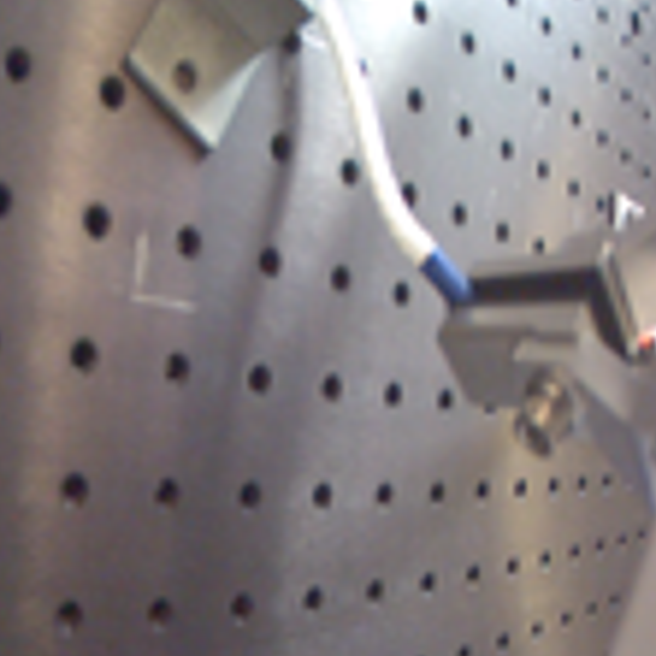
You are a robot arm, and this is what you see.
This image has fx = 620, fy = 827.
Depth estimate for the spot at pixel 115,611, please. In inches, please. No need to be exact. 6
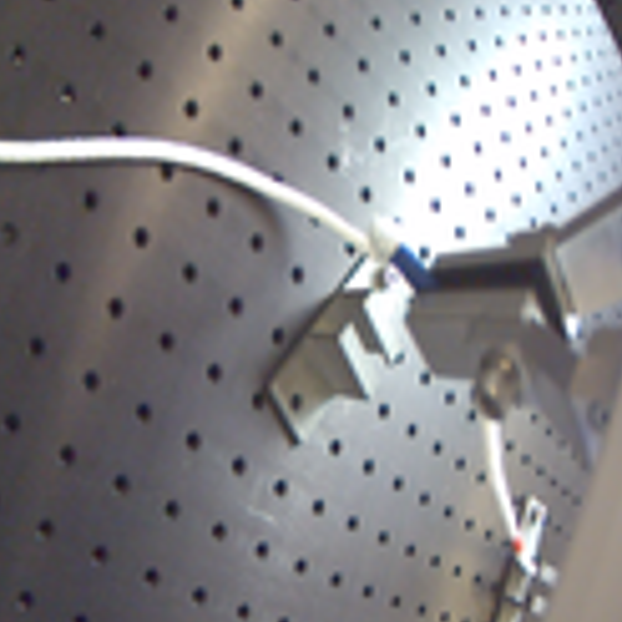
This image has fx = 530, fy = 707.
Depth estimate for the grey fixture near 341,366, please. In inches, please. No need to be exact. 10
